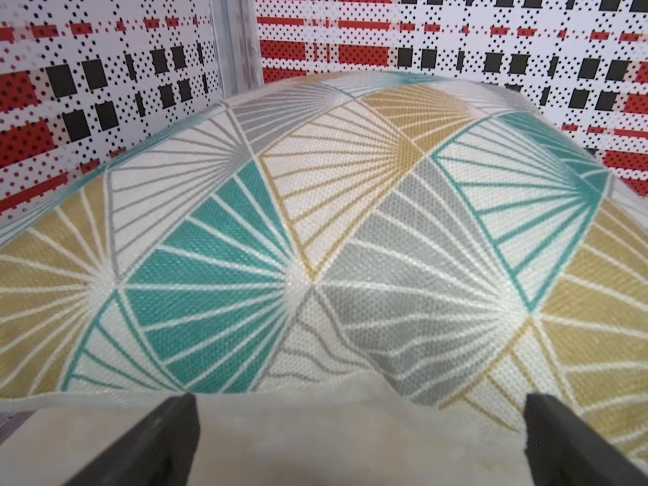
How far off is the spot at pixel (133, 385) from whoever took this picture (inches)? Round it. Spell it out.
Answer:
Six inches
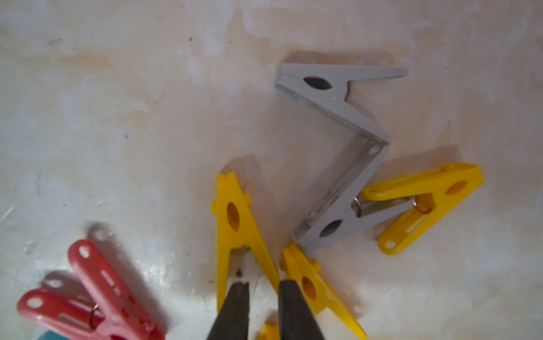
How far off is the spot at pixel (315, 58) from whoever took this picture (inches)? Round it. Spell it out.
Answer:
Four inches
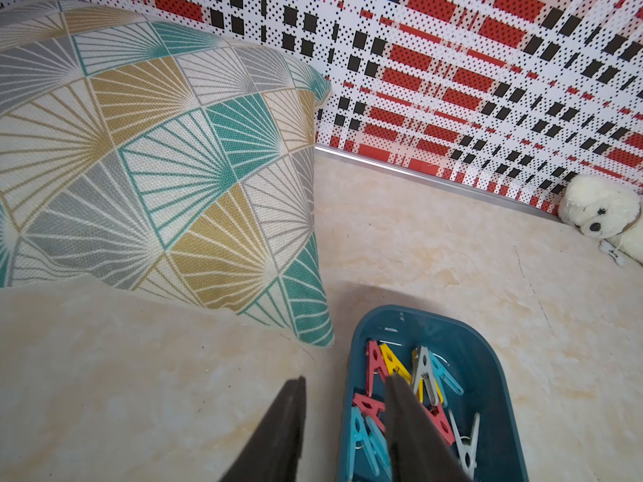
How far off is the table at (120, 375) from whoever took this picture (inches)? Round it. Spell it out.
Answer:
Eleven inches
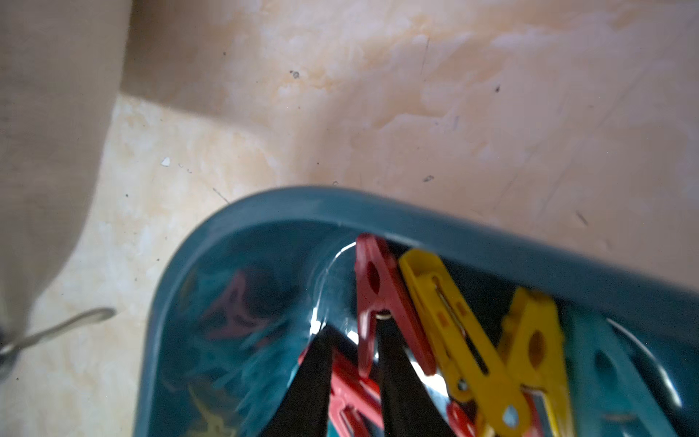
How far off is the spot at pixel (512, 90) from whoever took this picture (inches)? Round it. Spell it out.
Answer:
Three inches
